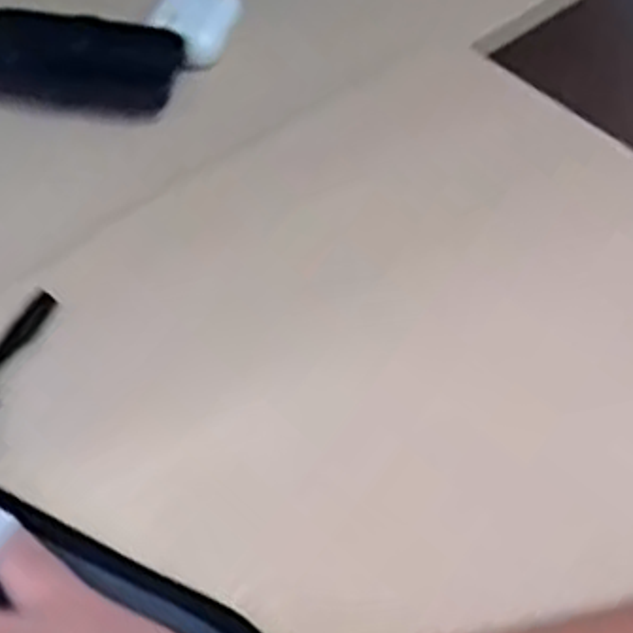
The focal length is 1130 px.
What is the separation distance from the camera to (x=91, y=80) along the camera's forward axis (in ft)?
1.920

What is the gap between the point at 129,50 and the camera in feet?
1.934

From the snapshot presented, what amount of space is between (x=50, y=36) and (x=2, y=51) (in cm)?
2.5

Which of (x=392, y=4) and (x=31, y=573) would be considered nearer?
(x=31, y=573)

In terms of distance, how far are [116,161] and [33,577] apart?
246 millimetres

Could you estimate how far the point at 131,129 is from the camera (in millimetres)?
574

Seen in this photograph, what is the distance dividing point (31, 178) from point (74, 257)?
6.7cm

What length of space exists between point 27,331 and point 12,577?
11.8cm

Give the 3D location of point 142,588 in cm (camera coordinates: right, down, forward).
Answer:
(-5.9, 9.3, 39.2)

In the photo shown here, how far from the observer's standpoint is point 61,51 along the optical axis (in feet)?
1.951

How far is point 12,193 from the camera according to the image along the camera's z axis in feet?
1.840

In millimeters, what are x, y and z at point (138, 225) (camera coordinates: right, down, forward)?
(-82, -42, 527)

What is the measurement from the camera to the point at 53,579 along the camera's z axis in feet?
1.253

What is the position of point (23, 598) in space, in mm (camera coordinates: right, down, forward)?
(-96, 92, 377)

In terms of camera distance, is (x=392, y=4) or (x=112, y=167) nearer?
(x=112, y=167)

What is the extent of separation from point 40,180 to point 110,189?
0.036 meters

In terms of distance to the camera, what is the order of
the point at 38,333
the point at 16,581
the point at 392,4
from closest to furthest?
the point at 16,581 < the point at 38,333 < the point at 392,4

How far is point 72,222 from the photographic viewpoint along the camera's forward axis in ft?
1.797

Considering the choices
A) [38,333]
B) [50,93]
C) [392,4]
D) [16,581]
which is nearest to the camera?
[16,581]

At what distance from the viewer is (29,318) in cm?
46.8

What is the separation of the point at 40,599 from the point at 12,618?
1.1 cm

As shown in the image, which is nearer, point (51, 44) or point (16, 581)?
point (16, 581)

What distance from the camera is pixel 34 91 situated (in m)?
0.586
